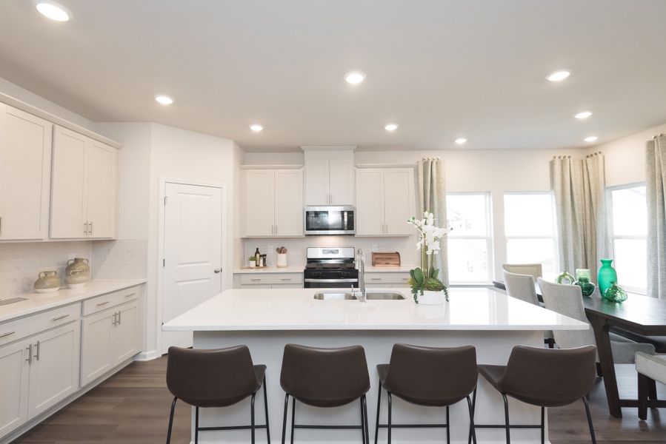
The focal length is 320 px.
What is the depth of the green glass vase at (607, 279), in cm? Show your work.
Endpoints: (600, 259), (603, 296)
Real size ≈ 34.0 cm
Apparent size = sqrt((603 - 600)^2 + (296 - 259)^2) = 37 px
Distance = focal length * real size / apparent size = 320 * 34.0 / 37 = 294.1 cm
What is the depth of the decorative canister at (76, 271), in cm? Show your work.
Endpoints: (77, 257), (77, 288)
Real size ≈ 29.2 cm
Apparent size = 288 - 257 = 31 px
Distance = focal length * real size / apparent size = 320 * 29.2 / 31 = 301.4 cm
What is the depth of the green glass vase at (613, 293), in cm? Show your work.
Endpoints: (603, 295), (627, 295)
Real size ≈ 21.4 cm
Apparent size = 627 - 603 = 24 px
Distance = focal length * real size / apparent size = 320 * 21.4 / 24 = 285.3 cm
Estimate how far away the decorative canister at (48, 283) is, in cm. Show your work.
Endpoints: (34, 282), (60, 282)
Real size ≈ 22.6 cm
Apparent size = 60 - 34 = 26 px
Distance = focal length * real size / apparent size = 320 * 22.6 / 26 = 278.2 cm
